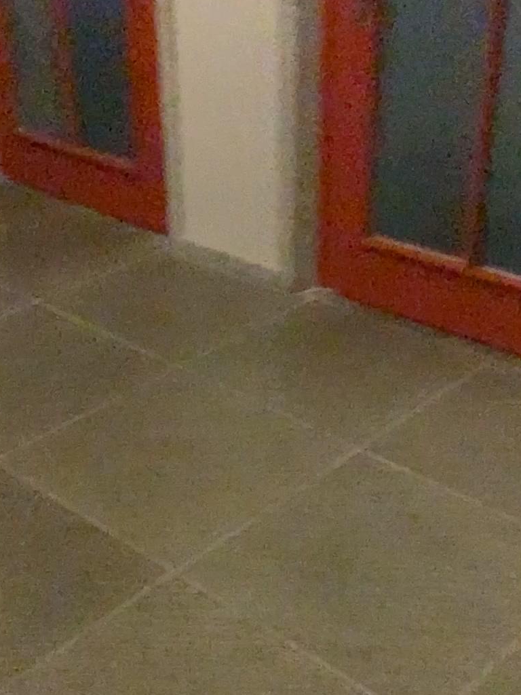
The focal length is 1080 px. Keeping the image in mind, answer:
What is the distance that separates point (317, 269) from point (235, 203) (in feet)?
1.22

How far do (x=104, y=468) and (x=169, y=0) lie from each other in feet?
5.41

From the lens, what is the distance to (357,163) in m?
3.41

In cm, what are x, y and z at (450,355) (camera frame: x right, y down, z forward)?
(57, 3, 329)

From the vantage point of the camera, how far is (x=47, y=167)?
444 cm

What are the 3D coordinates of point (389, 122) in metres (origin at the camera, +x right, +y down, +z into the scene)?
(0.43, -0.75, 3.71)

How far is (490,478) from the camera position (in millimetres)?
2716

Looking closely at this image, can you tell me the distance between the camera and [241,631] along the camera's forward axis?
7.33 feet

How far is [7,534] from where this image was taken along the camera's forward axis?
2.54 meters

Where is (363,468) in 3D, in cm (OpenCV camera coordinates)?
(26, 31, 276)

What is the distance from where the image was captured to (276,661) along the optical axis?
2156 millimetres

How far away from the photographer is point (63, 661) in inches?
84.9

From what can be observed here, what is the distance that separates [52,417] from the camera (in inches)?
119

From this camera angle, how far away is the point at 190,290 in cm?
372
